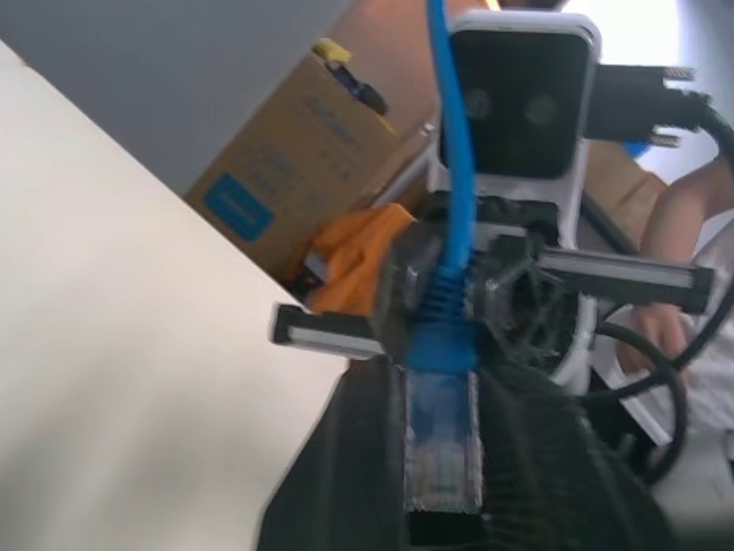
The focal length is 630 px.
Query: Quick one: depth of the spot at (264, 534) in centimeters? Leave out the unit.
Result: 6.3
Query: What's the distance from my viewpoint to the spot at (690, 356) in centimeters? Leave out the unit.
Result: 22.6
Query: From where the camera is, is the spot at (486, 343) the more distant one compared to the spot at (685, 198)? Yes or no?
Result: no
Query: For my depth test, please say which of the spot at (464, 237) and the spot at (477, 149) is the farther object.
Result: spot at (477, 149)
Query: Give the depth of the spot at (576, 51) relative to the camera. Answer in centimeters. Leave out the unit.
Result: 16.2
